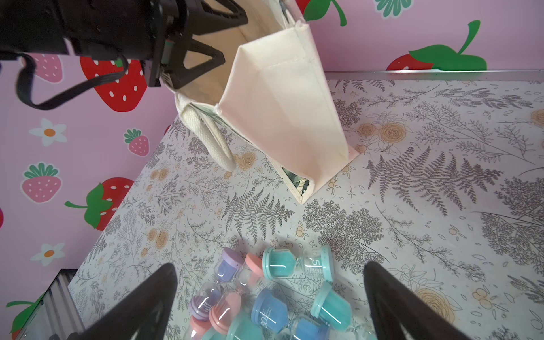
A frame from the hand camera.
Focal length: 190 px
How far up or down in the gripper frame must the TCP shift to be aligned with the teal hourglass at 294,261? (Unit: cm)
down 16.2

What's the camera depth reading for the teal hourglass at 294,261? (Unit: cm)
28.9

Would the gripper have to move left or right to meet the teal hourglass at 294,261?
right

